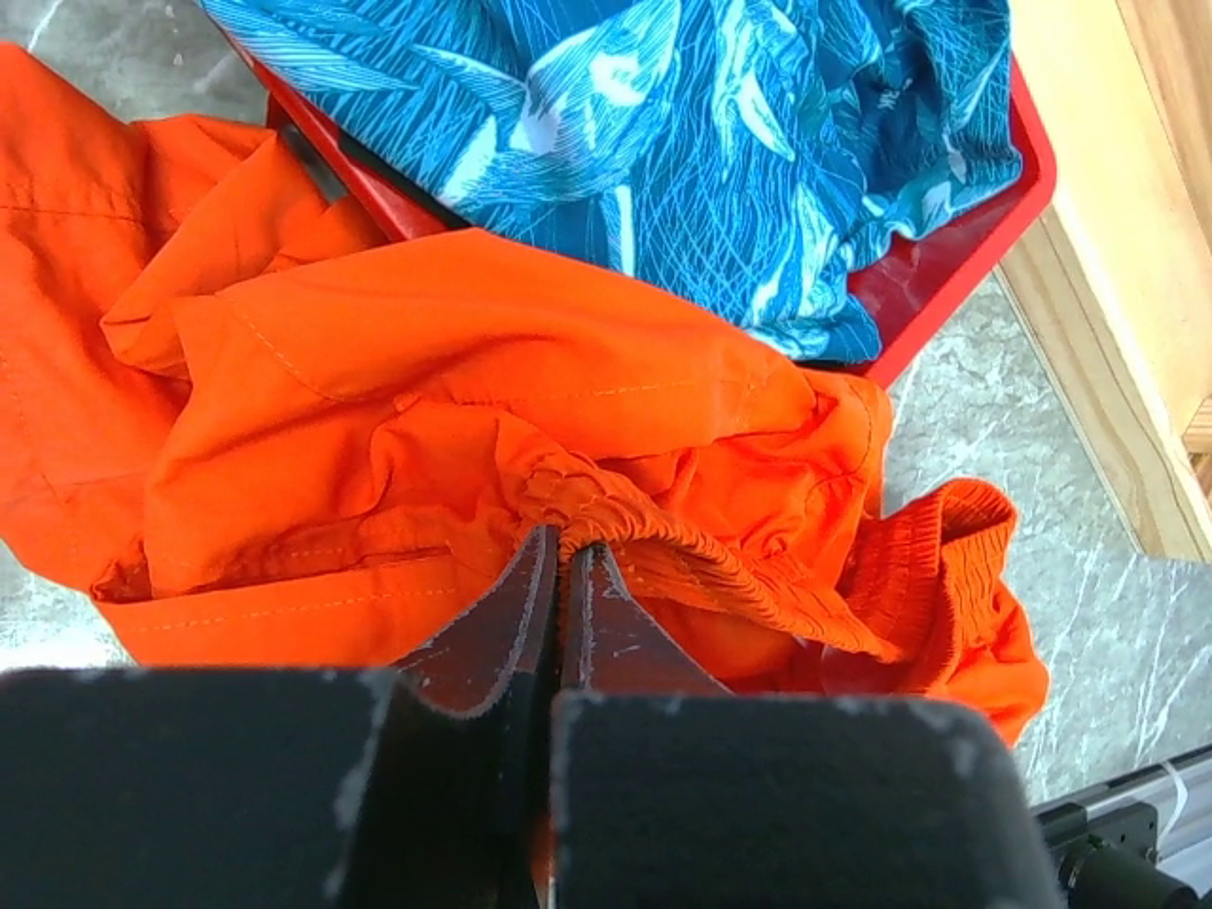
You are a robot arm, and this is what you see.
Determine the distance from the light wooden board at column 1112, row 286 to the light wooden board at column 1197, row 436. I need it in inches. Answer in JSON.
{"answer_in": 6.0}
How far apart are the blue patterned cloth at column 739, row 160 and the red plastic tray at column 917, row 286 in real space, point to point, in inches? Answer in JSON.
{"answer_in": 6.6}
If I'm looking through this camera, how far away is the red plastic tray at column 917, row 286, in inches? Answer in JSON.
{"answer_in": 13.7}
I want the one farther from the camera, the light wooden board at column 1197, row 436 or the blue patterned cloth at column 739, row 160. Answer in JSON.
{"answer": "light wooden board"}
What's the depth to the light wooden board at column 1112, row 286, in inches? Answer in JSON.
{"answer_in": 20.4}
